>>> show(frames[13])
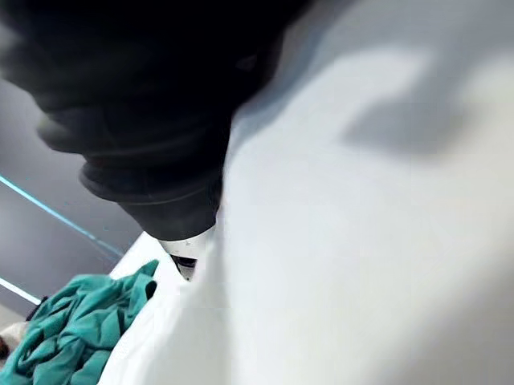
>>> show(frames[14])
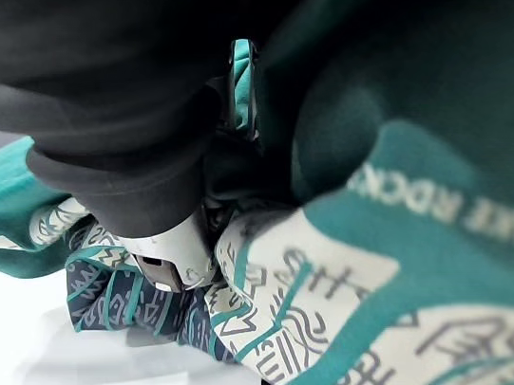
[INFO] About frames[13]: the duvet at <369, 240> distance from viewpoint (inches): 2.3
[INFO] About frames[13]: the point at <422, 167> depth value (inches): 2.4
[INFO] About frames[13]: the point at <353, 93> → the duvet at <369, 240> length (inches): 1.9
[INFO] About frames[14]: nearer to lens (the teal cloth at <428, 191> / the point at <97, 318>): teal cloth at <428, 191>
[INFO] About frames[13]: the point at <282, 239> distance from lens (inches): 3.1
